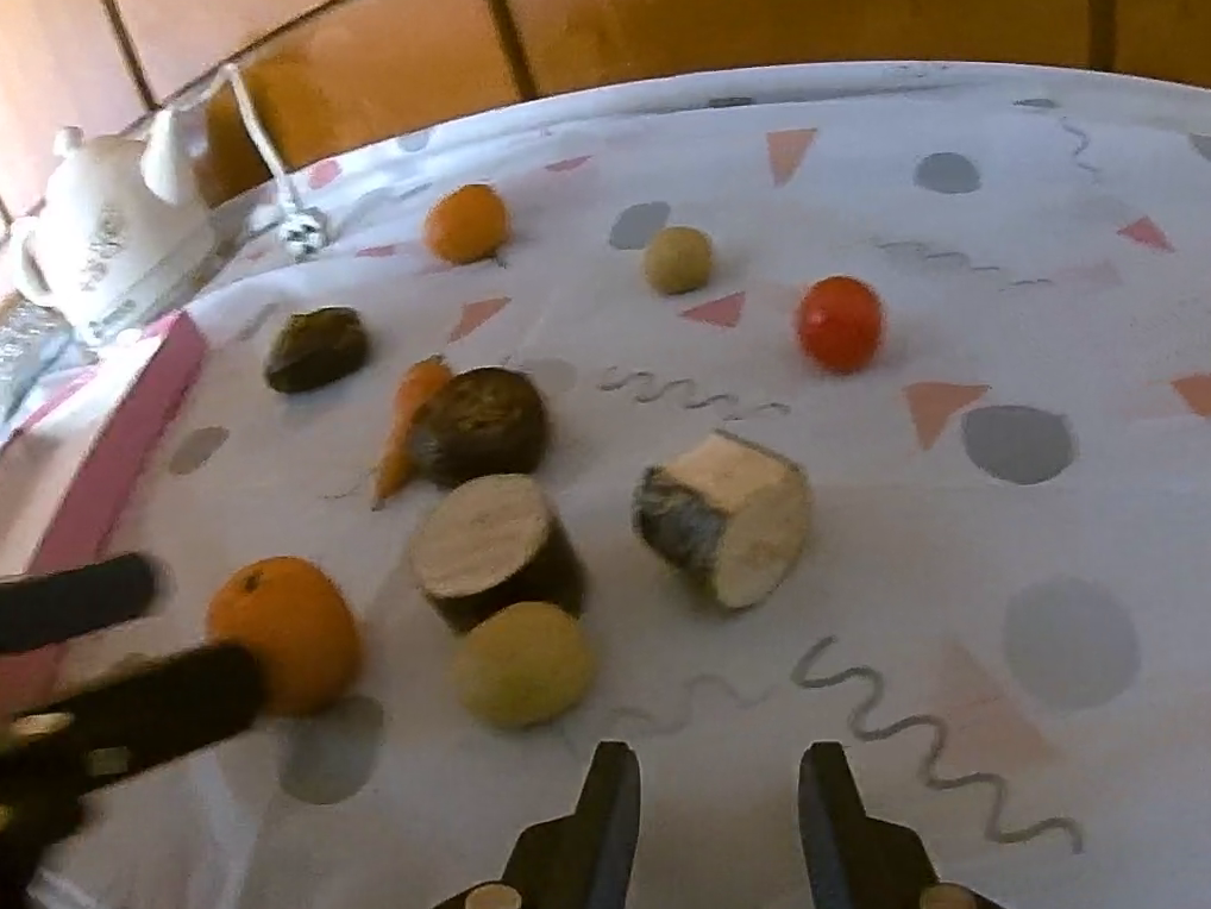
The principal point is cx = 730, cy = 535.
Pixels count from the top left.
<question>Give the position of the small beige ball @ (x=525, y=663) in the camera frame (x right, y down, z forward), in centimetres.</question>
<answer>[-3.6, 1.9, 13.5]</answer>
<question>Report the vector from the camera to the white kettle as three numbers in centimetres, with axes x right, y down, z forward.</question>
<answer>[-42.2, -24.3, 37.1]</answer>
